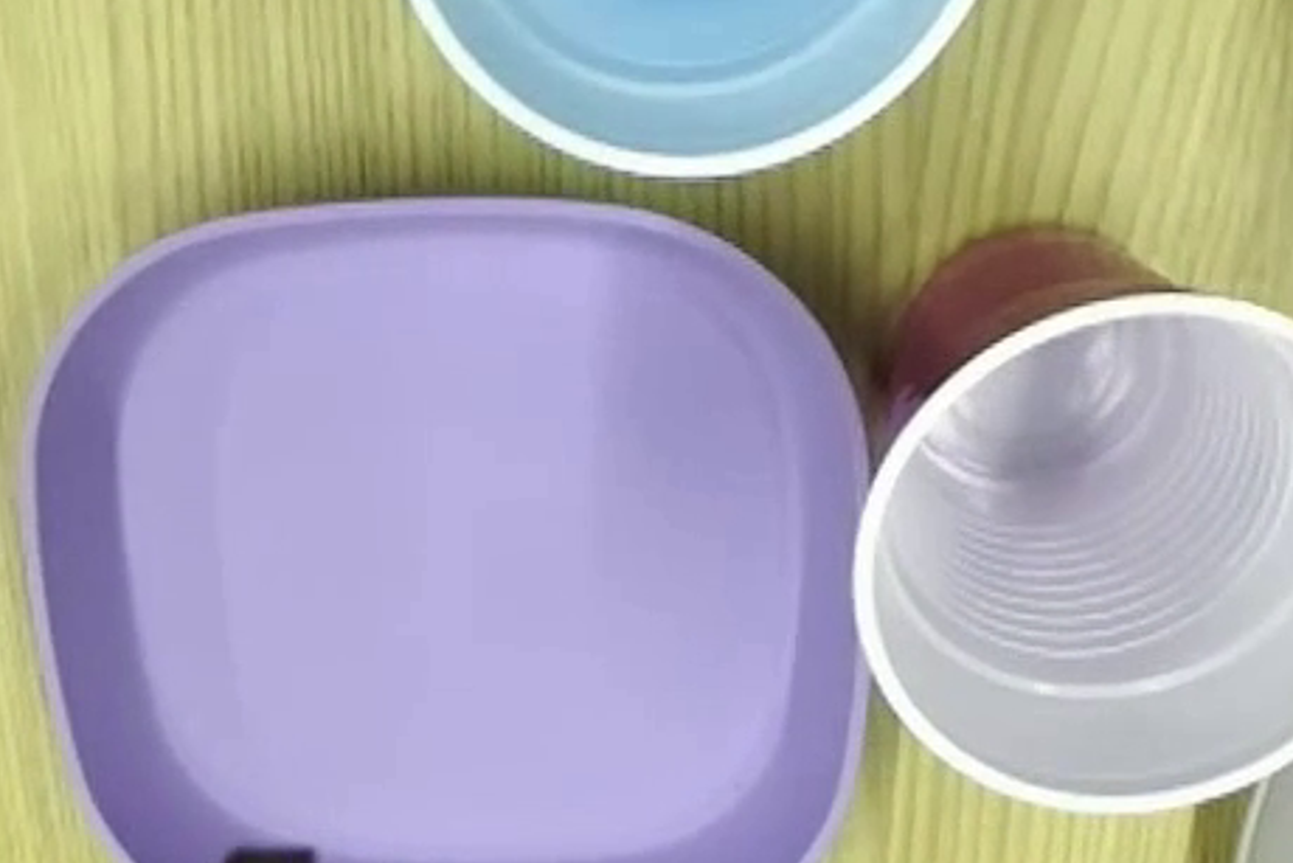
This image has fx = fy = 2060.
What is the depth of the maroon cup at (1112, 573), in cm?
40.5
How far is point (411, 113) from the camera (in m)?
0.438
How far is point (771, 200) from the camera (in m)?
0.437
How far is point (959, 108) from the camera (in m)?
0.425
